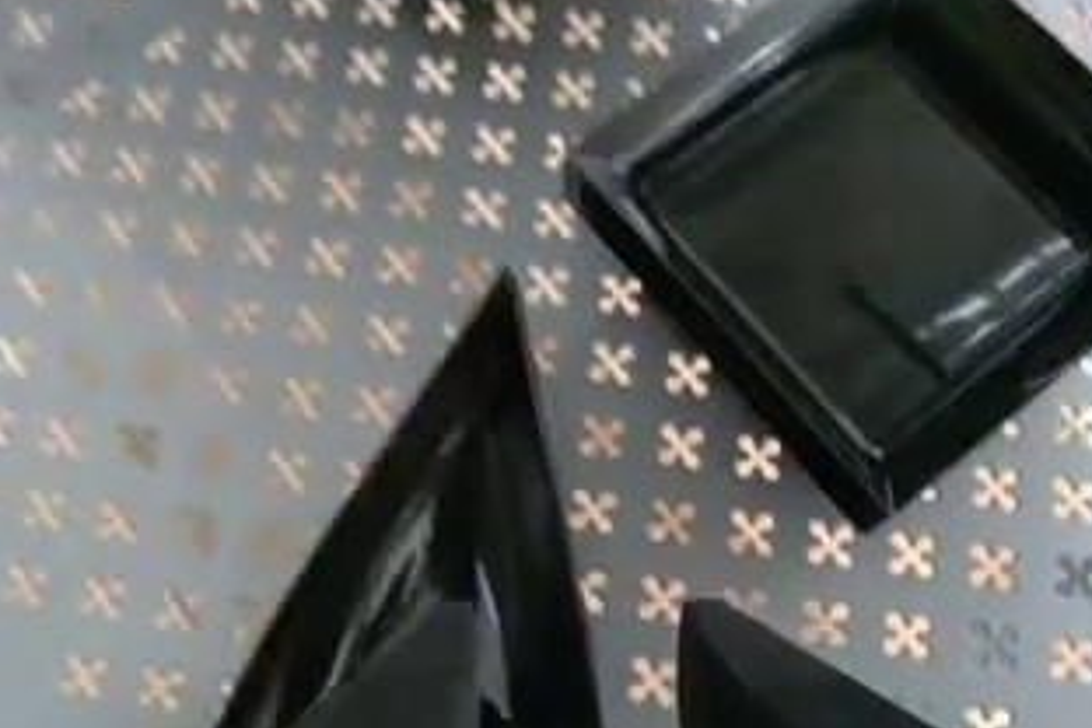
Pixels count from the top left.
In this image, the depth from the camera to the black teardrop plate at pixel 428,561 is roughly 6 in.
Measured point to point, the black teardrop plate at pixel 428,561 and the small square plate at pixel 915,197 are 3 in apart.
